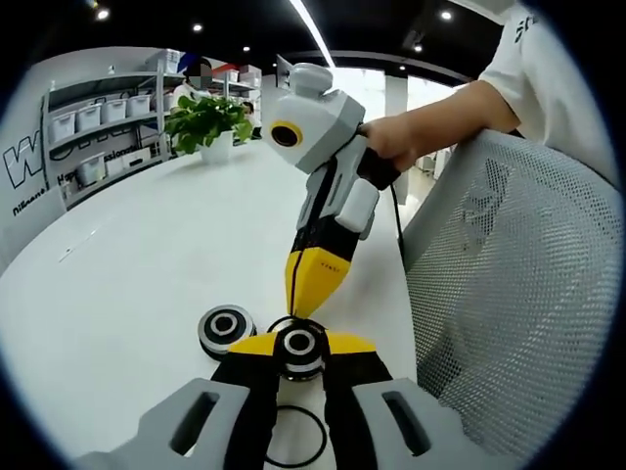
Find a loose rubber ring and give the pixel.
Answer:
(324, 435)

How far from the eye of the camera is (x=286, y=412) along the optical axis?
0.092 metres

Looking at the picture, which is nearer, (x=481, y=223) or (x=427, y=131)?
(x=481, y=223)

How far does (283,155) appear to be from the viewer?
173 millimetres

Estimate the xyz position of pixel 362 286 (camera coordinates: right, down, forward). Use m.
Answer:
(0.052, 0.046, 0.192)

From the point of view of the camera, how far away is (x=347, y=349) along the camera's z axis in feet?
0.280

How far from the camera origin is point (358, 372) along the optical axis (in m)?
0.067

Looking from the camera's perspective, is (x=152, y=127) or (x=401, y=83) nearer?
(x=152, y=127)

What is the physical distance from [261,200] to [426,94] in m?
6.331

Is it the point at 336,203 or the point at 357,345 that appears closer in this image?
the point at 357,345

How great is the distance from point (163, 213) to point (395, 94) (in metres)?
6.130

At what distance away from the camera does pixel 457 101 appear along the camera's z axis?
155mm

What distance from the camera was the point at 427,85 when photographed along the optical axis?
386.8 cm

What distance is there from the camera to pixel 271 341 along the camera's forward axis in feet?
0.315

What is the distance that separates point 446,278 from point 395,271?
2.29 inches

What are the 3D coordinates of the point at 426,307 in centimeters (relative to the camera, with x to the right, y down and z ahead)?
(11.5, 6.8, 17.0)

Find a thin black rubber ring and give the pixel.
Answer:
(279, 326)

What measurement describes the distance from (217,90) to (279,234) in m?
4.181

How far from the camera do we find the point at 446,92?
3782 mm
